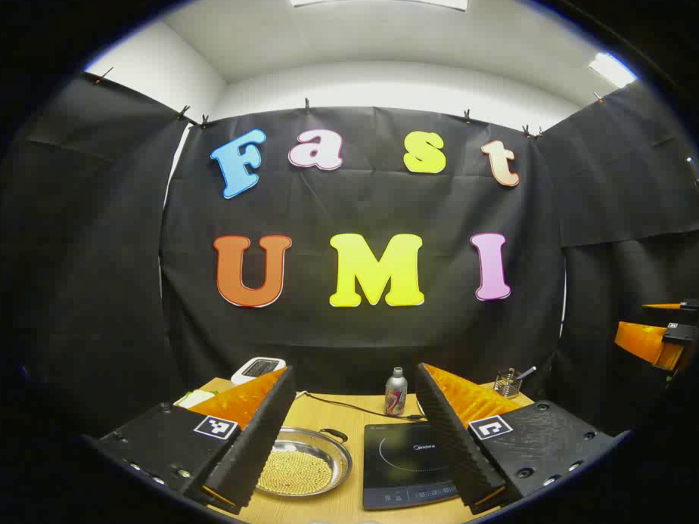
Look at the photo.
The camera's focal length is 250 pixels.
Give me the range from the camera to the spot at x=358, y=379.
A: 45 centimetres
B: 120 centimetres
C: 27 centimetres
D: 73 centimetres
D
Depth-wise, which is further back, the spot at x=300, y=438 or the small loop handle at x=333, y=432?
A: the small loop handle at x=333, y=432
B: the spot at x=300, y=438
A
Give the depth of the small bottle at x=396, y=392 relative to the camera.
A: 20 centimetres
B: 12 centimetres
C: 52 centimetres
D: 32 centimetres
C
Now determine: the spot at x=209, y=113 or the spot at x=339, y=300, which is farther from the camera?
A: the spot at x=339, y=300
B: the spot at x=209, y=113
B
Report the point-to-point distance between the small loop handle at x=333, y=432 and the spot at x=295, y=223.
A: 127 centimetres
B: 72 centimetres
B
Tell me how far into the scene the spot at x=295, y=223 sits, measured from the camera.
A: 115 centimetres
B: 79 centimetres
B
